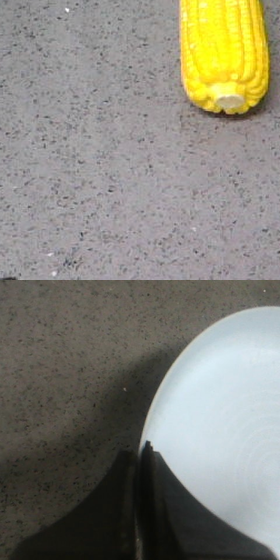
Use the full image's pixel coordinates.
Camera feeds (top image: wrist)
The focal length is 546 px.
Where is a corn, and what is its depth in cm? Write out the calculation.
Pixel: (224, 16)
Endpoints: (179, 12), (263, 12)
Size in the image = 263 - 179 = 84 px
Physical size ≈ 5.1 cm
Depth = focal length * physical size / size in the image = 546 * 5.1 / 84 = 33.1 cm
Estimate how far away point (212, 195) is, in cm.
30.7
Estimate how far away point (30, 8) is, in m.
0.381
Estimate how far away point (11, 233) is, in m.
0.292
